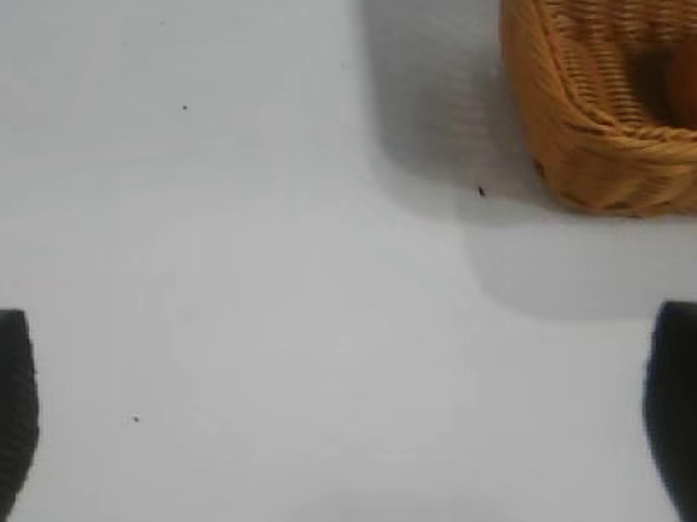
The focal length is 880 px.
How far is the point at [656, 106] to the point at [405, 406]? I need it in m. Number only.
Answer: 0.242
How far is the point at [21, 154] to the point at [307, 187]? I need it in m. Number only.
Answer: 0.145
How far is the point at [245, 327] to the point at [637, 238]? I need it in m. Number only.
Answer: 0.210
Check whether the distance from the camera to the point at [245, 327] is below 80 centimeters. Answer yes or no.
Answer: Yes.
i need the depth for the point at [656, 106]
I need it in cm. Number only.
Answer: 50.5
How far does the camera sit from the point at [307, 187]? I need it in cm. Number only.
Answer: 45.8
